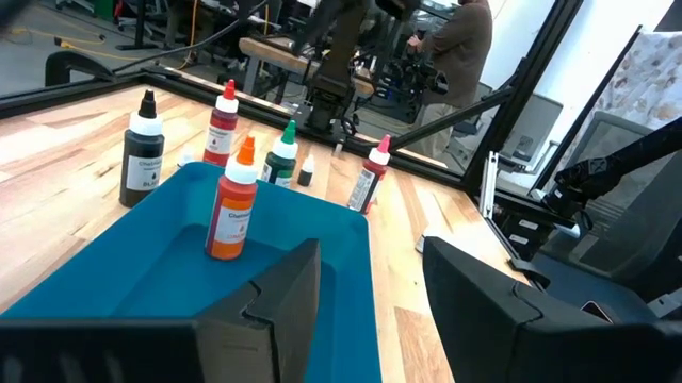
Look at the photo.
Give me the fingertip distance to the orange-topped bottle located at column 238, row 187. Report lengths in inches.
8.4 in
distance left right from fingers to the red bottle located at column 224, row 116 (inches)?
left 6.5 in
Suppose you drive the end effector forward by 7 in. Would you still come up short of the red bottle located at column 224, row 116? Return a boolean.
true
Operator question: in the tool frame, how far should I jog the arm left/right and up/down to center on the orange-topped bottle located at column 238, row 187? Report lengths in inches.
left 4.0 in / down 1.6 in
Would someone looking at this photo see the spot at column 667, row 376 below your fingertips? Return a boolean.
true
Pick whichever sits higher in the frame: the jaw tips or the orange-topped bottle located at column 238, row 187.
the orange-topped bottle located at column 238, row 187
